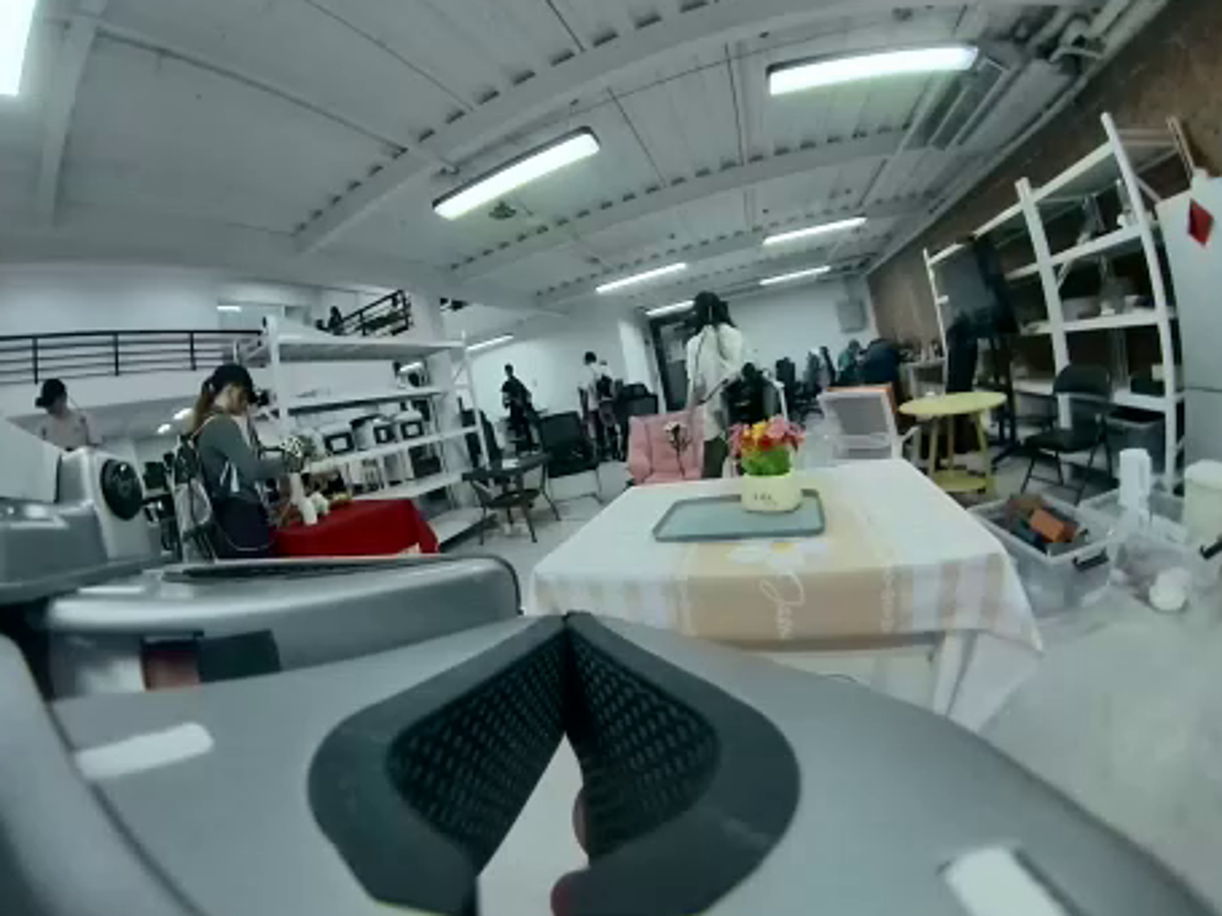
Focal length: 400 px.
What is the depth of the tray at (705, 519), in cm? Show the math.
True size: about 34.3 cm
Edges: (658, 523), (822, 512)
Apparent size = sqrt((822 - 658)^2 + (523 - 512)^2) = 164 px
Distance from the camera = focal length * true size / apparent size = 400 * 34.3 / 164 = 83.7 cm
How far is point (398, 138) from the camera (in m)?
2.094
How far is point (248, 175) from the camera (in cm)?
195.6
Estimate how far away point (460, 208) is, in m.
2.512
